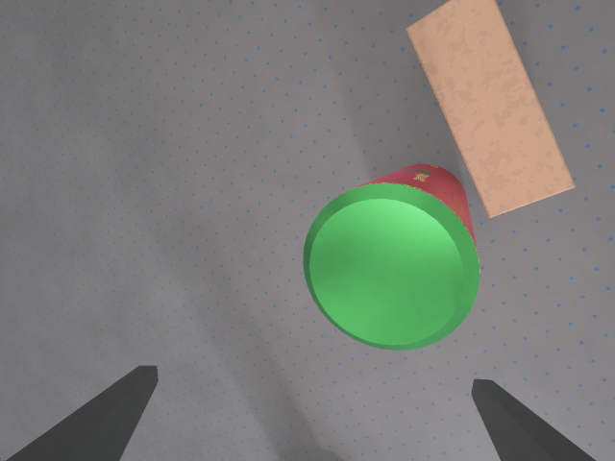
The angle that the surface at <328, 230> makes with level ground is 1°.
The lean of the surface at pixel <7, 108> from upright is 90°.
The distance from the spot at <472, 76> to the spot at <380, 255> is 10 cm.
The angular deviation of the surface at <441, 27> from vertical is 90°.
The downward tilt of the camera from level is 64°.
